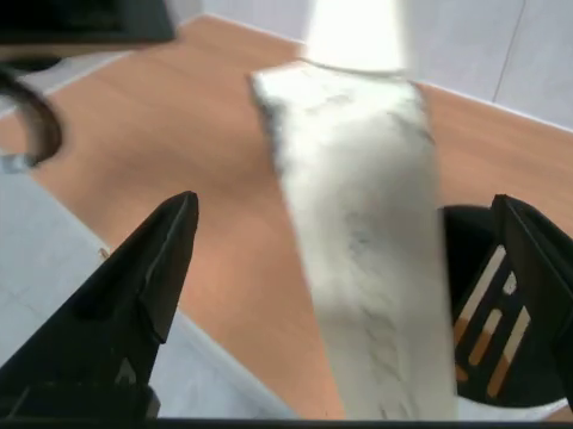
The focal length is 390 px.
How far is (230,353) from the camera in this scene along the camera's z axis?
417 mm

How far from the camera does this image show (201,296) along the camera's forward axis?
474 millimetres

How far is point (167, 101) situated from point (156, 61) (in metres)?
0.216

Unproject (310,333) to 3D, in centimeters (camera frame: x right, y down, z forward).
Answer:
(2.7, 12.7, 41.6)

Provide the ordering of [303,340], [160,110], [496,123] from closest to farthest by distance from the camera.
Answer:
[303,340] → [496,123] → [160,110]

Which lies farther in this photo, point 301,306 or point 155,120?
point 155,120

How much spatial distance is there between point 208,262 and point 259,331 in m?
0.125

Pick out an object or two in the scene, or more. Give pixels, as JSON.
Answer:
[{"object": "utensil holder", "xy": [499, 322]}]

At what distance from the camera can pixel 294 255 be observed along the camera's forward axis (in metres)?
0.493

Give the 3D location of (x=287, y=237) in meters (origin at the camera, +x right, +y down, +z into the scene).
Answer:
(0.001, 0.031, 0.516)

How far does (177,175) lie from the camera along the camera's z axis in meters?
0.647

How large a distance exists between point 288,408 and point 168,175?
1.383 feet

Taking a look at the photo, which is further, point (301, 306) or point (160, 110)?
point (160, 110)

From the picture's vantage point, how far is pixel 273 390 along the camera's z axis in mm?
382

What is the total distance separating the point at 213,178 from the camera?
0.627 meters

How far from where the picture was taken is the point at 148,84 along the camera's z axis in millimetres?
905

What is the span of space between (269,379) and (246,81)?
25.14 inches

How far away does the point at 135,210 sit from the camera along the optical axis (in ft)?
1.972
